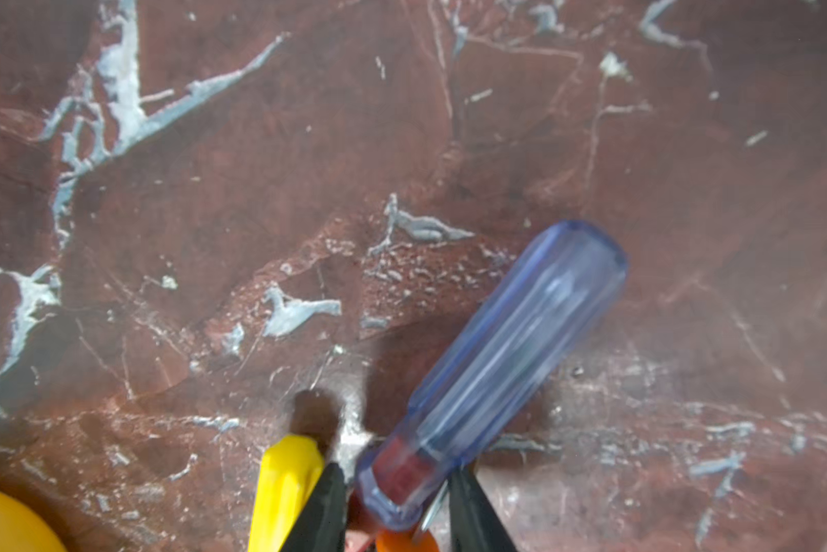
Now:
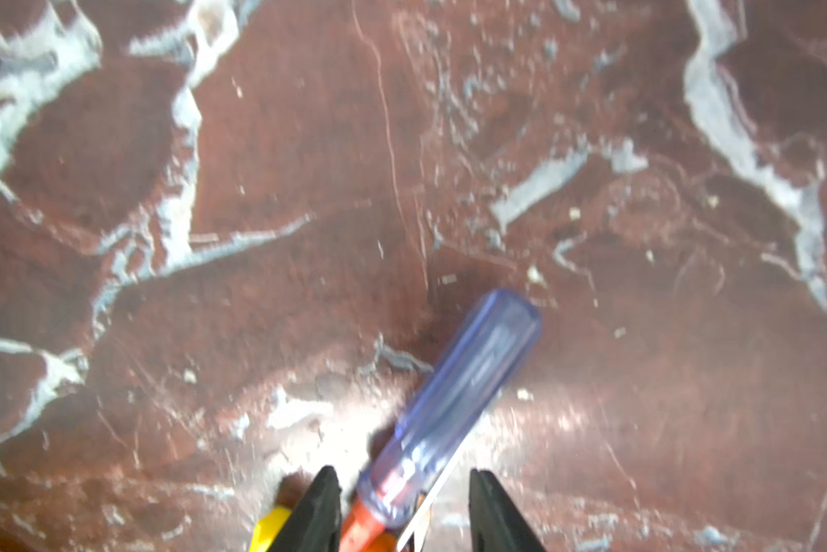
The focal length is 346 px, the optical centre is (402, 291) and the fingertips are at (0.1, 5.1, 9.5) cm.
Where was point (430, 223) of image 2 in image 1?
[447, 12]
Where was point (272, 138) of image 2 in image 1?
out of view
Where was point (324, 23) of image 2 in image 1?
out of view
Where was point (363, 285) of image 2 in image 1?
[362, 126]
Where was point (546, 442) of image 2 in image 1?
[641, 323]
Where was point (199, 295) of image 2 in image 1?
[163, 174]
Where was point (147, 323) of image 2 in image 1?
[112, 221]
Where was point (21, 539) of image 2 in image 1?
[34, 486]
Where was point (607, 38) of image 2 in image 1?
out of view
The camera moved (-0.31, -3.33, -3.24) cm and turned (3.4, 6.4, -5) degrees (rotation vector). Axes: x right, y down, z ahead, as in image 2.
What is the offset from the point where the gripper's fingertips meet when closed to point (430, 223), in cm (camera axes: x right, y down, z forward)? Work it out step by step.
In image 1: (447, 12)
Lens distortion: small
Corrected for the turn = (447, 12) rotated by (-3.4, -6.4, 5) degrees = (429, 50)
Shift in y = 50 - 223 = -173 px
Pixels from centre = 50 - 291 = -241 px
Depth = (focal length · move down - pixels from centre · move ahead) / shift = (346 · (-3.33) - (-241) · (-3.24)) / (-173) = (-1152.18 - 780.84) / (-173) = -1933.02 / (-173) = 11.2 cm
Right of the camera ≈ 0.9 cm
Down from the camera ≈ -2.0 cm
From the fingertips = (right, down, depth) - fingertips = (0.9, -2.0, 11.2) - (0.1, 5.1, 9.5) = (0.8, -7.1, 1.7) cm
Would the fingertips close on that exact spot? no
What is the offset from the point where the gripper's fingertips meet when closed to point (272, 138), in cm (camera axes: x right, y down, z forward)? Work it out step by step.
In image 1: out of view, so can't triangulate
Depth ≈ 11.6 cm
Right of the camera ≈ -4.4 cm
Down from the camera ≈ -4.8 cm
From the fingertips = (right, down, depth) - fingertips = (-4.4, -4.8, 11.6) - (0.1, 5.1, 9.5) = (-4.5, -9.9, 2.1) cm
Would the fingertips close on that exact spot? no
